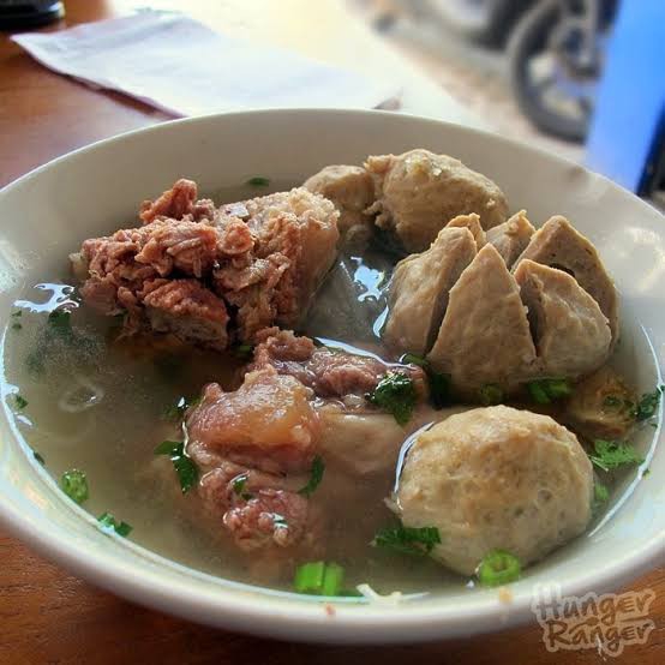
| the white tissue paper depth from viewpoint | 47 cm |
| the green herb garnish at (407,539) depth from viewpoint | 27 cm |
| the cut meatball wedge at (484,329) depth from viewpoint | 30 cm |
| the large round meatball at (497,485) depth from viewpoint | 25 cm |
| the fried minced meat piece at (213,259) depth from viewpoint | 32 cm |
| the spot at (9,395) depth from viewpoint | 30 cm |
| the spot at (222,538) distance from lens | 27 cm |
